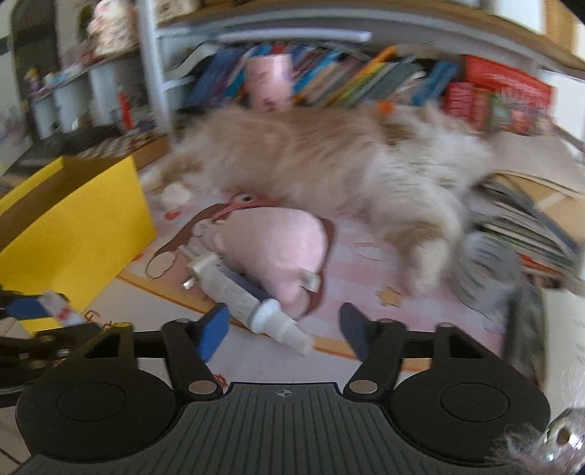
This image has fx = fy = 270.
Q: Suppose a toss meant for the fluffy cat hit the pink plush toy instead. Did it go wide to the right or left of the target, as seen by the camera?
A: Left.
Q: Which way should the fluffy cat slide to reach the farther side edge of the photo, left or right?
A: Left.
